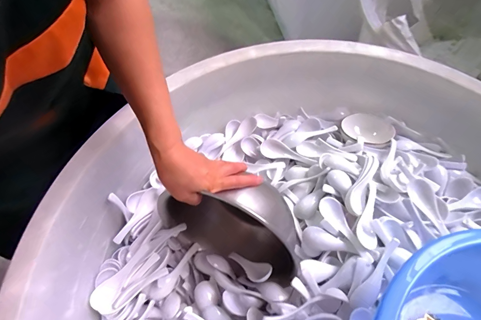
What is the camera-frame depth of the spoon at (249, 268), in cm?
49.2
